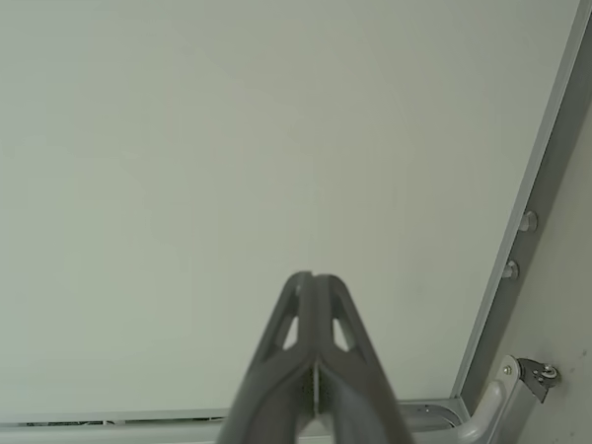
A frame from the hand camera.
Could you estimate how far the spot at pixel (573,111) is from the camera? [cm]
72.7 cm
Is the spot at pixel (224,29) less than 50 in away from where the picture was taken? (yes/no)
yes
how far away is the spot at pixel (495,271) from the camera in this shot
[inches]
31.8 in
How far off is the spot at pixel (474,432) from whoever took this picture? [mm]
803 mm
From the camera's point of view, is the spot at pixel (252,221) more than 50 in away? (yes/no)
no
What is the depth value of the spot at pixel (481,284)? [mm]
818 mm
